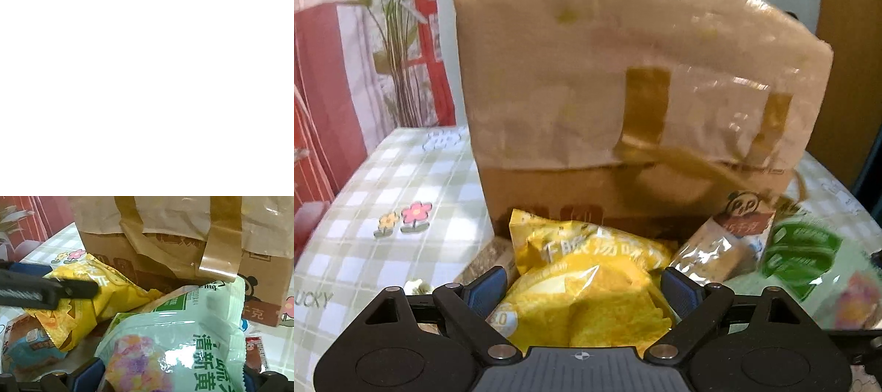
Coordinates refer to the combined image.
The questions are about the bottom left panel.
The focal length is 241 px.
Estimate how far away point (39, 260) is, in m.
0.50
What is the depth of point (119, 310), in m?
0.27
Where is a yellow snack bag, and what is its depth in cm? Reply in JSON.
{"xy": [113, 296], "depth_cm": 24.9}
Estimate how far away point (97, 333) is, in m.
0.28
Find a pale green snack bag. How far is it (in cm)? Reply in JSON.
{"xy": [165, 341], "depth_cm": 11.7}
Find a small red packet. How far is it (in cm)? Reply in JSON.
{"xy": [255, 350], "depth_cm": 23.2}
